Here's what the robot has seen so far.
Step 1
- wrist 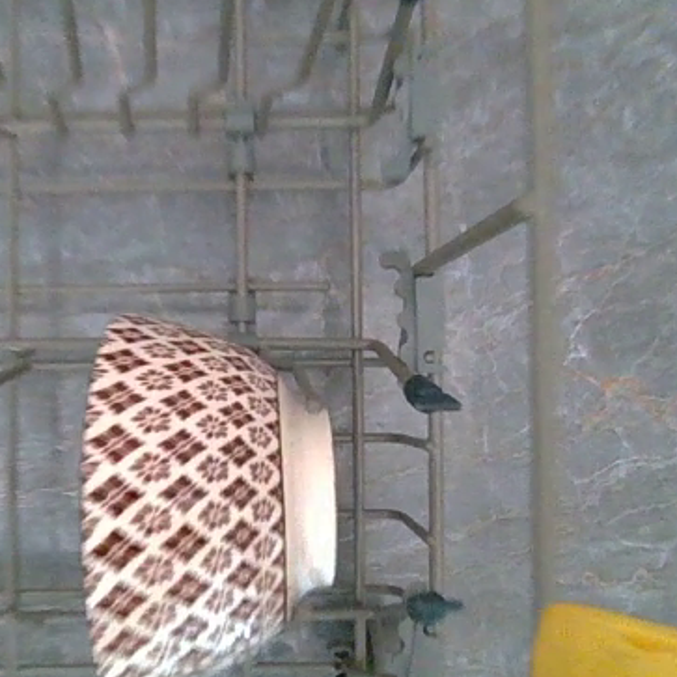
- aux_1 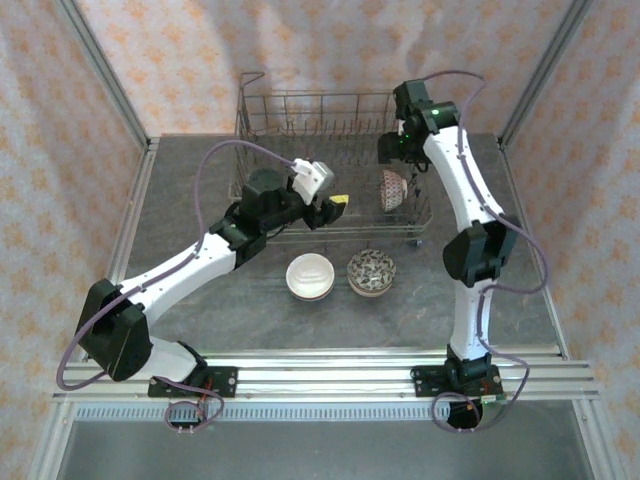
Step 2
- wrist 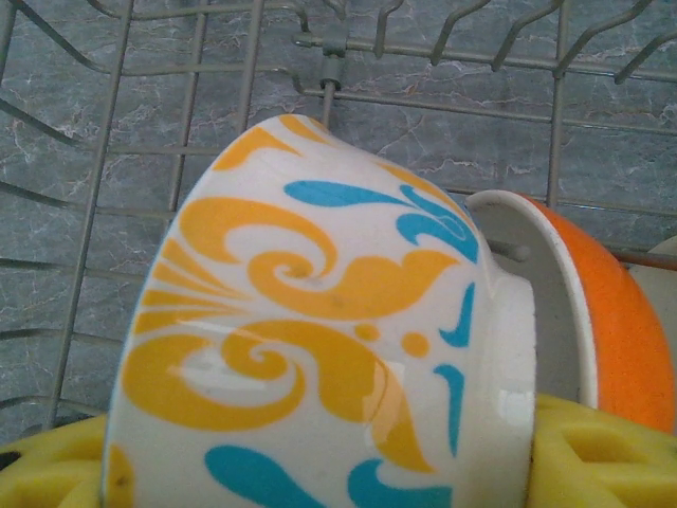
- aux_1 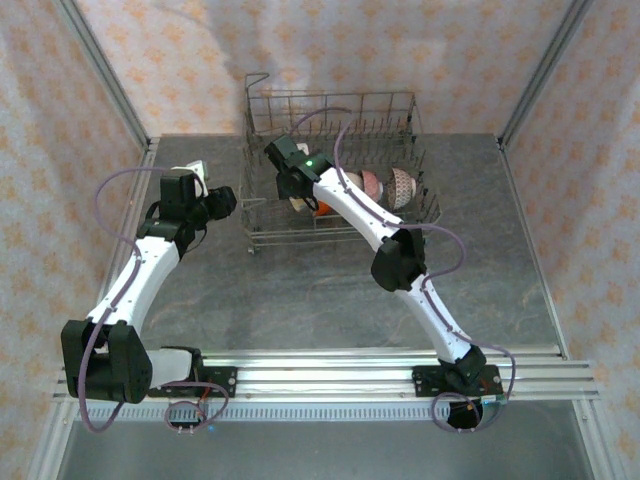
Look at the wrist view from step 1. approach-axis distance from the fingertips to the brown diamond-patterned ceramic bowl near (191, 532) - 7.0 cm
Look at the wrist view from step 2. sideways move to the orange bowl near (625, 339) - right: 6.3 cm
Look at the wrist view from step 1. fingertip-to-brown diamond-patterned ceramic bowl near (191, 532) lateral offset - left: 1.1 cm
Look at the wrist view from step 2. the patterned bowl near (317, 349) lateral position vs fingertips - left: 0.4 cm
